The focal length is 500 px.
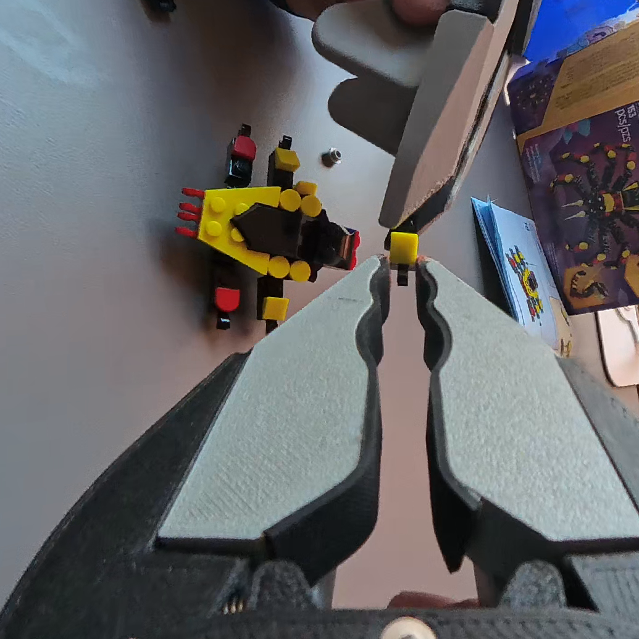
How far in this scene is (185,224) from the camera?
18.5 cm

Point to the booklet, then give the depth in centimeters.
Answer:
[525, 282], 32.2 centimeters

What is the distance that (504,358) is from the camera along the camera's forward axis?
90 millimetres

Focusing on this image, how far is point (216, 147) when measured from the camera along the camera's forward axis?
0.655 feet

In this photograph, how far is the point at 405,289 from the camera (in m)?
0.26

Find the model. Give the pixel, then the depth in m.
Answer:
[271, 240], 0.176 m

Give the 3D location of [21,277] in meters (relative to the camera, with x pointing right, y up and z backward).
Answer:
(-0.078, 0.012, -0.153)

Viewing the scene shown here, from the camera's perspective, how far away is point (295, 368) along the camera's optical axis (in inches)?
3.72

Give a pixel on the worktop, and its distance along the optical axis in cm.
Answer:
[70,100], 16.9 cm

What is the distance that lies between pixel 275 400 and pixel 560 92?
15.12 inches

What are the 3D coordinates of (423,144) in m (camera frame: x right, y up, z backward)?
(0.031, 0.051, -0.139)

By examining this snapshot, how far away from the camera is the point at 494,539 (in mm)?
65

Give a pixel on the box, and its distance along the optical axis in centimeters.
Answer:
[632, 178], 32.6 centimeters

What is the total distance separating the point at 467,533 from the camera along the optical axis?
6.9 cm

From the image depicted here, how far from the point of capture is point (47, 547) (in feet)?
0.23
